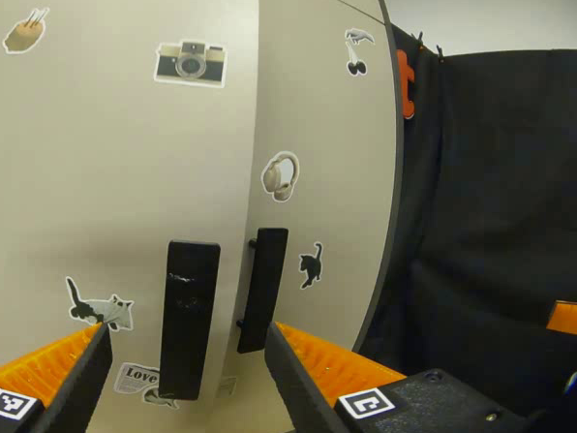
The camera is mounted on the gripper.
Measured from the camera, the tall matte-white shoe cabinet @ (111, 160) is 17.2 centimetres away.
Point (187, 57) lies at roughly 17.9 centimetres from the camera.
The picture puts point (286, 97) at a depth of 31.6 centimetres.
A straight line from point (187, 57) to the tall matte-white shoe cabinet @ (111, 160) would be 9.8 centimetres long.
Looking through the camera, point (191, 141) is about 18.8 centimetres away.
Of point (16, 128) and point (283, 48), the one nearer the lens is point (16, 128).
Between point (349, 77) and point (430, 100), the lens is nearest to point (349, 77).
